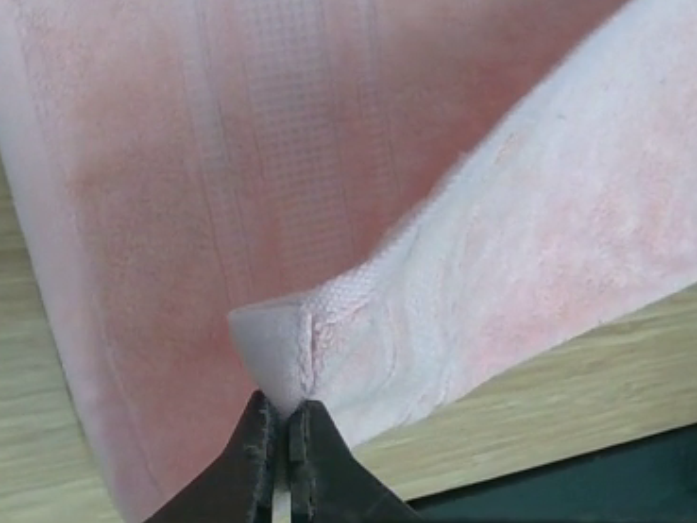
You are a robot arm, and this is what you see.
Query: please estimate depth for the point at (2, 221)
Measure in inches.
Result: 9.0
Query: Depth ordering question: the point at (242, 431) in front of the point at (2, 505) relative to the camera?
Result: yes
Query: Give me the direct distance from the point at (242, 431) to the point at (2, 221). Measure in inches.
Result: 5.7
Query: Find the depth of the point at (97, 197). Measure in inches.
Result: 9.5
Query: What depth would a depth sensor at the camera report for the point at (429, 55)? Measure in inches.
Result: 11.5
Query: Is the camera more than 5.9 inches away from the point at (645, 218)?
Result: yes
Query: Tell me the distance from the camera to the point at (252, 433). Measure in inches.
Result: 4.8
